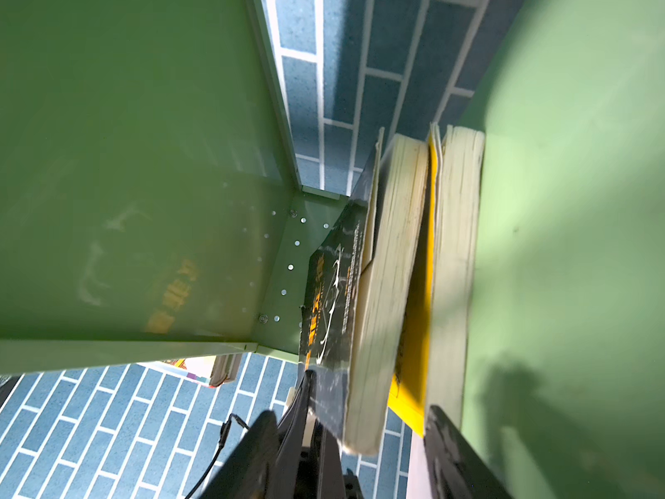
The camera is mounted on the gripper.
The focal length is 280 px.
Query: camera to pixel (156, 53) distance pls
Result: 11.2 centimeters
Query: Pixel (338, 323) — depth?
Result: 14.4 centimeters
Query: Find the distance between pixel (338, 323) and pixel (20, 475).
Result: 81.5 centimeters
Query: Say how much deeper pixel (20, 475) sits than pixel (236, 129).
Result: 36.8 centimeters
Query: Depth to pixel (607, 73), please.
Result: 7.1 centimeters
Query: Tell me the distance from the viewpoint to pixel (592, 255).
Result: 6.3 centimeters
